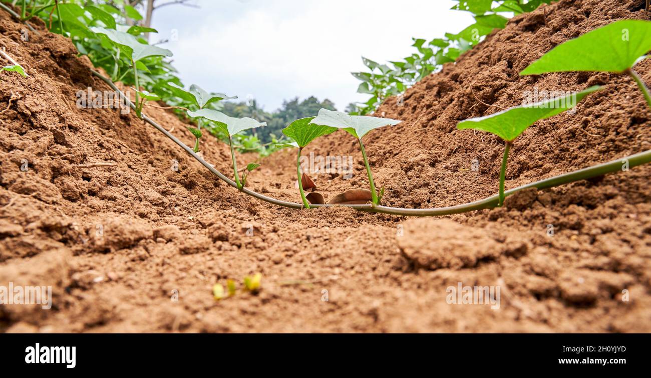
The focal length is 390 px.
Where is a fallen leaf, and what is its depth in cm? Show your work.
Pixel: (352, 197)
Endpoints: (328, 202), (371, 195)
Size in the image = √((371 − 328)² + (202 − 195)²) = 44 px
True size ≈ 3.9 cm
Distance = focal length × true size / size in the image = 390 × 3.9 / 44 = 34.6 cm
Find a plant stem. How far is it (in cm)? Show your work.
Pixel: (370, 175)
Endpoints: (360, 138), (376, 204)
Size in the image = √((376 − 360)² + (204 − 138)²) = 68 px
True size ≈ 5.6 cm
Distance = focal length × true size / size in the image = 390 × 5.6 / 68 = 32.1 cm
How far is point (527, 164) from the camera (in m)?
0.315
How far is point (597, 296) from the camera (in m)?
0.188
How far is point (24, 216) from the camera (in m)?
0.245
